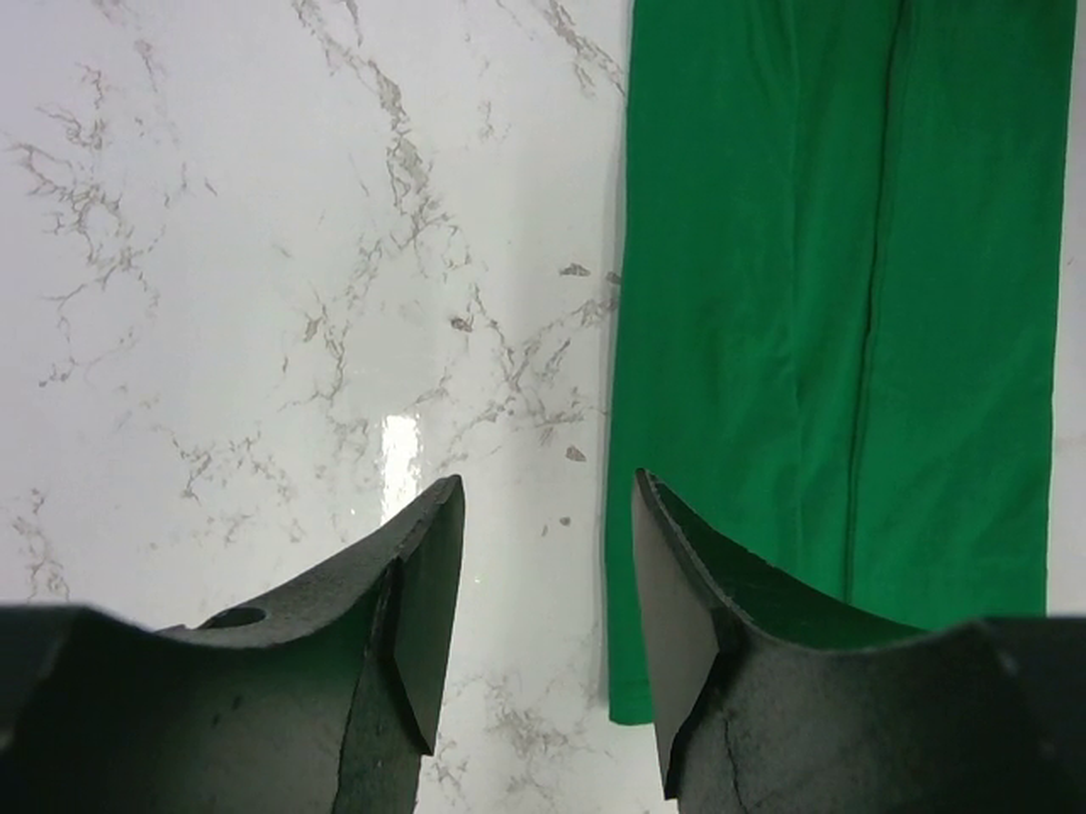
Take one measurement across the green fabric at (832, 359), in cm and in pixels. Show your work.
Physical size ≈ 23.0 cm
Endpoints: (618, 349), (1050, 371)
Size in pixels = √((1050 − 618)² + (371 − 349)²) = 433 px
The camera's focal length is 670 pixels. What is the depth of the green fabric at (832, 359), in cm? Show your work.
Depth = focal length × physical size / size in pixels = 670 × 23.0 / 433 = 35.6 cm
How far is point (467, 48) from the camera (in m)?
0.327
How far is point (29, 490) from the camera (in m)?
0.313
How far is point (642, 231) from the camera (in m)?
0.328
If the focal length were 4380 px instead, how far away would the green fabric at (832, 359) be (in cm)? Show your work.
Depth = focal length × physical size / size in pixels = 4380 × 23.0 / 433 = 232.7 cm
